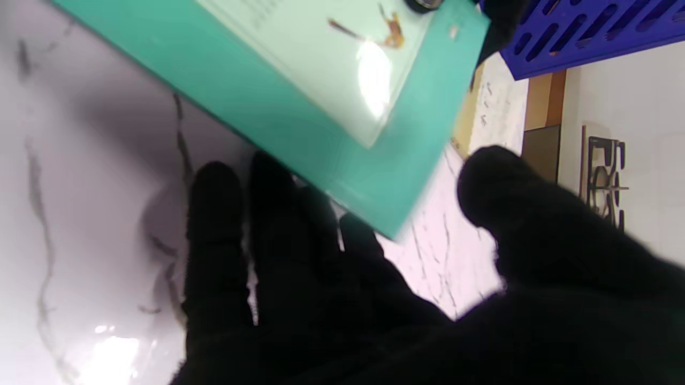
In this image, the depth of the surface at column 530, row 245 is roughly 2.4 inches.
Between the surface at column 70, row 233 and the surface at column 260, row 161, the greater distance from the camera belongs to the surface at column 260, row 161.
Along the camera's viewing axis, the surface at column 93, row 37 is 3.9 inches out.
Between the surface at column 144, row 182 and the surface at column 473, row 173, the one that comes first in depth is the surface at column 473, row 173.
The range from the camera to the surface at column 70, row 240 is 3.5 inches.
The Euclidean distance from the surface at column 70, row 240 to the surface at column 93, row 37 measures 2.7 inches.
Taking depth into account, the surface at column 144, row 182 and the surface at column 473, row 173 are 4.4 inches apart.
